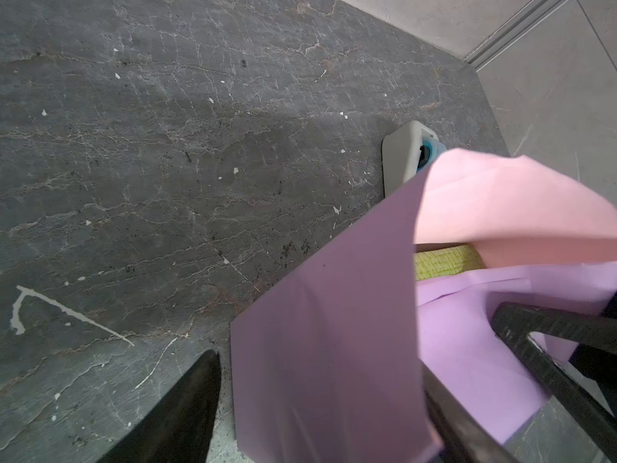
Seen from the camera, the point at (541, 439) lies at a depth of 14 inches.
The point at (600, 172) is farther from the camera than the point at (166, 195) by 12 inches.
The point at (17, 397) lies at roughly 5 inches from the camera.
